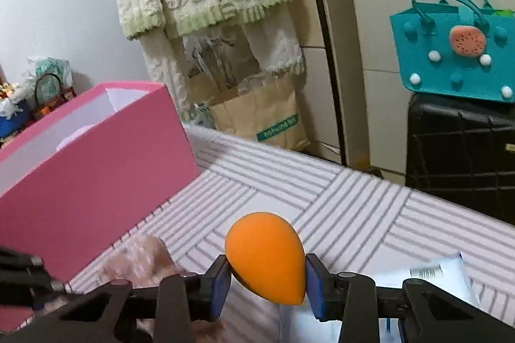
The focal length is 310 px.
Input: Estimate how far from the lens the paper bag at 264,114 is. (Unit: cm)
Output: about 106.4 cm
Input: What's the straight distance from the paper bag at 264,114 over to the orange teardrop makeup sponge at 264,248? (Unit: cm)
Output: about 96.7 cm
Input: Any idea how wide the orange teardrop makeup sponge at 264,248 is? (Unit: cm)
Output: about 3.7 cm
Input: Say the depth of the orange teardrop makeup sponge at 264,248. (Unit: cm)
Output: about 14.3 cm
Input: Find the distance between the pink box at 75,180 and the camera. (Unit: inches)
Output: about 9.0 in
